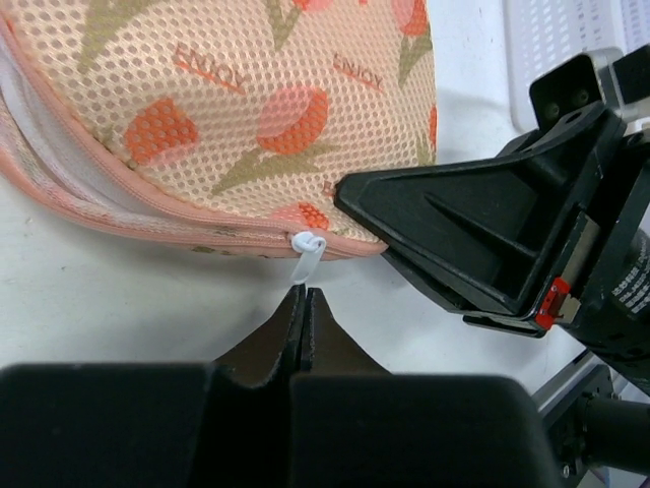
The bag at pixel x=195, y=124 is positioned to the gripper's left.
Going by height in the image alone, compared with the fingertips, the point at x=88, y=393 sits lower.
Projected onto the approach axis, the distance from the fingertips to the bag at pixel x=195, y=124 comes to 2.5 cm.
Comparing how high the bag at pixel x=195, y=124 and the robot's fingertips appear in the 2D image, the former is higher.
